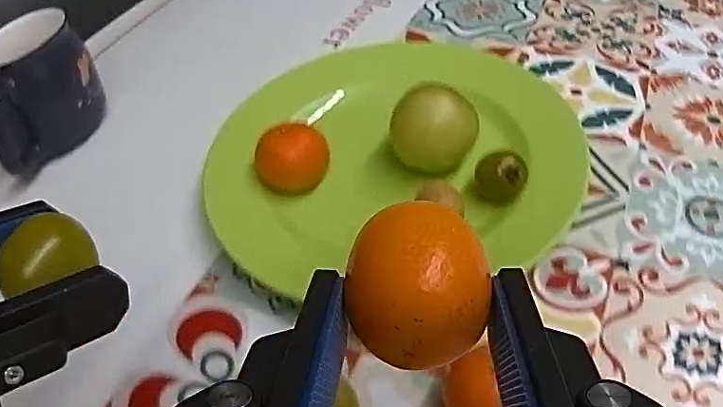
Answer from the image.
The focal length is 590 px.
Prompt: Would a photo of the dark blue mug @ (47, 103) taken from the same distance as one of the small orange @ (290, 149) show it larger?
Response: yes

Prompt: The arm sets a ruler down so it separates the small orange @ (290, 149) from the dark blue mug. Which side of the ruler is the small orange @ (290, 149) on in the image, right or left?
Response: right

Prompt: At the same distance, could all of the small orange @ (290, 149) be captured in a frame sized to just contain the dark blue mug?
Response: yes

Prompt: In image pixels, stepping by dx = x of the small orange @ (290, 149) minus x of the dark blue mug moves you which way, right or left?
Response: right

